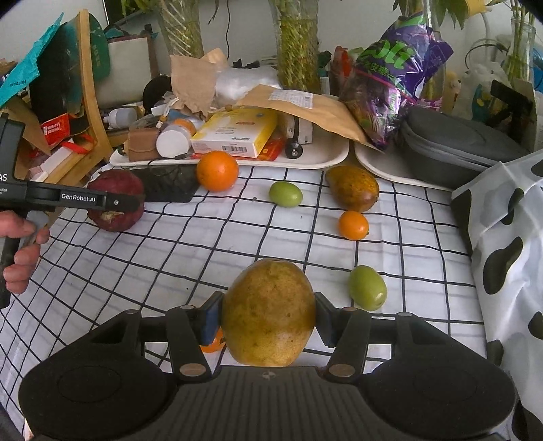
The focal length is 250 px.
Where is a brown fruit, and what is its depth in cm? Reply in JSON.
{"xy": [268, 307], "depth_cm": 11.0}
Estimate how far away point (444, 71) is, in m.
0.278
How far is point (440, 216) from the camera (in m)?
0.248
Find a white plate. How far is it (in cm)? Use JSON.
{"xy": [329, 149], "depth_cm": 34.4}
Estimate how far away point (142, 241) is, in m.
0.273
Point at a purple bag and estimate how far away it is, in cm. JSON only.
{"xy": [391, 72], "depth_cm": 25.4}
